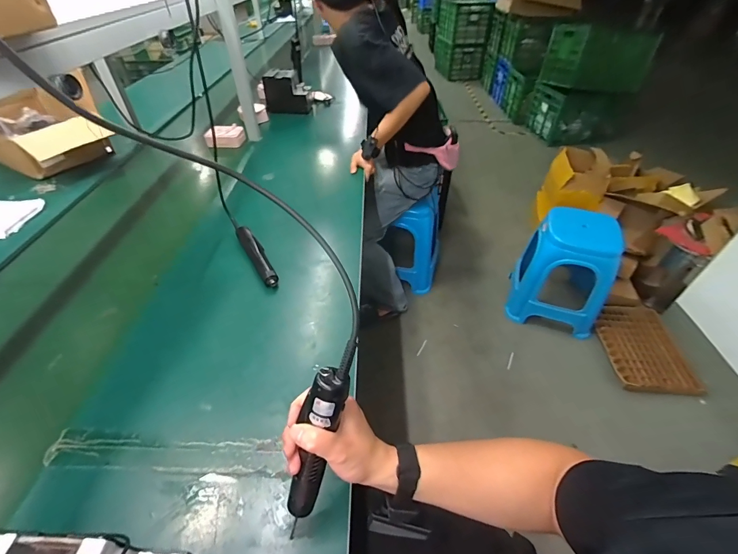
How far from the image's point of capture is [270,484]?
489 mm

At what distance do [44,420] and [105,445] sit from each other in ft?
0.554

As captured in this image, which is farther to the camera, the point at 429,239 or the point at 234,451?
the point at 429,239

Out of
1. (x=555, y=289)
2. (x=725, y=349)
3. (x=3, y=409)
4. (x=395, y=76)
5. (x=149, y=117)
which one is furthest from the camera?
(x=149, y=117)

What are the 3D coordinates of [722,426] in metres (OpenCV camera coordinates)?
(1.270, 0.537, 1.240)

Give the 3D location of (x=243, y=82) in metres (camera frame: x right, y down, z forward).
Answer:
(-0.419, -0.649, 1.149)

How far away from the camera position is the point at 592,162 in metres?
1.811

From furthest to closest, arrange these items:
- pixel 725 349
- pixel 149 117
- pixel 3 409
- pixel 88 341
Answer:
pixel 149 117
pixel 725 349
pixel 88 341
pixel 3 409

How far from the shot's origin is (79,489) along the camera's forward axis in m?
0.479

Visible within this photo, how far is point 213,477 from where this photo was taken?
0.491m

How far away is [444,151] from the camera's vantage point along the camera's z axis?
1.333 meters

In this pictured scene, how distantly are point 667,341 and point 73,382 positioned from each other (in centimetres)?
198.3

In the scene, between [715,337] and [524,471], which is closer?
[524,471]

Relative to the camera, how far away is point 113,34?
778 millimetres

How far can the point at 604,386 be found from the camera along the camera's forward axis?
1.428m

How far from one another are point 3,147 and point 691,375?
2495 mm

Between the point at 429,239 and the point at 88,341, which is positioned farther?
the point at 429,239

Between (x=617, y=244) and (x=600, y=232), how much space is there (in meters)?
0.077

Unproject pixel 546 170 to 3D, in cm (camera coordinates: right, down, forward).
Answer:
(111.8, -67.4, 217.7)

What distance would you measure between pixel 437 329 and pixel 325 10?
1287 mm

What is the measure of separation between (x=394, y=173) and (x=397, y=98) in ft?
0.991

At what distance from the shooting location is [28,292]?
2.982 feet

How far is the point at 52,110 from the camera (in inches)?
51.97
